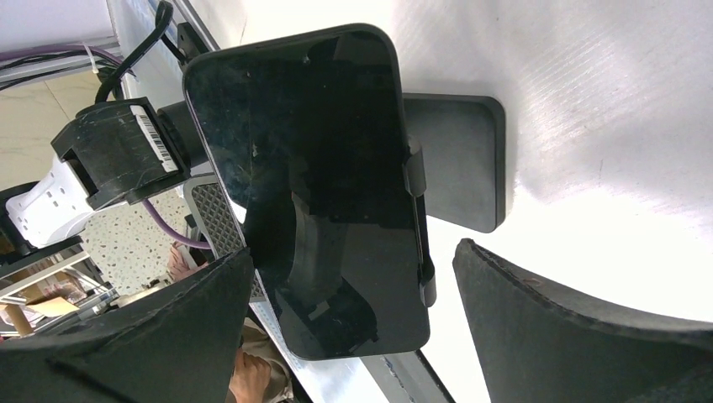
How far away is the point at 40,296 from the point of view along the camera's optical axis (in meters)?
2.013

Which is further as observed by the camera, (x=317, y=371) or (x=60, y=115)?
(x=60, y=115)

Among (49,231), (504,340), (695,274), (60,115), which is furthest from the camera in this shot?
(60,115)

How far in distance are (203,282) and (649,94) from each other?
14.9cm

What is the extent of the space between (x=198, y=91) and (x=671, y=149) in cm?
15.7

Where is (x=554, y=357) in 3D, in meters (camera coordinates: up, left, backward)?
(-0.036, -0.046, -0.084)

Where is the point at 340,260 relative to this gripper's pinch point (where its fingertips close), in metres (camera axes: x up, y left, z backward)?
(-0.005, 0.005, 0.000)

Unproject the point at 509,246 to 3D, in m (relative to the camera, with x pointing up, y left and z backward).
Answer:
(-0.022, -0.079, -0.188)

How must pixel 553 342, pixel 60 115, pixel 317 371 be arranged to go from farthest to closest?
pixel 60 115
pixel 317 371
pixel 553 342

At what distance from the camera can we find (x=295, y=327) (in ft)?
0.557

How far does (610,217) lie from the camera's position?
0.472 ft

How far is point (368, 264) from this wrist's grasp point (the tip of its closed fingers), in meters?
0.009

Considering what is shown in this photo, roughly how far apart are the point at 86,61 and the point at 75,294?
223.8cm

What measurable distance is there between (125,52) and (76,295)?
2.294m

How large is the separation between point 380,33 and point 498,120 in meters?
0.074

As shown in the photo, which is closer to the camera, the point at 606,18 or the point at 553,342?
the point at 553,342

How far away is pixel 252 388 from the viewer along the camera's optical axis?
101.9 centimetres

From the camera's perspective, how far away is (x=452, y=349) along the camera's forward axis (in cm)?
27.3

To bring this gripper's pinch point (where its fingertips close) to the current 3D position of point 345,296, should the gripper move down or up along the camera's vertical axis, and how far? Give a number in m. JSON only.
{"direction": "down", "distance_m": 0.023}

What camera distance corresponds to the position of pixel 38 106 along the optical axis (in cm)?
180.4

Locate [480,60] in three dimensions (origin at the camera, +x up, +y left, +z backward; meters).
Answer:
(0.061, -0.053, -0.154)

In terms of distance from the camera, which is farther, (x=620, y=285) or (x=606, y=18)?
(x=620, y=285)

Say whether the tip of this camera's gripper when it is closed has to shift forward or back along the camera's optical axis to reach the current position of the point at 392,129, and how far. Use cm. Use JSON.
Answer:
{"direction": "back", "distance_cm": 2.7}

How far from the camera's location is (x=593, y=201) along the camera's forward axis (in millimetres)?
146

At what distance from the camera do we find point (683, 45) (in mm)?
106

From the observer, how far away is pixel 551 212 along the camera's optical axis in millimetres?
162

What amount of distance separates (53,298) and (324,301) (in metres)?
2.645
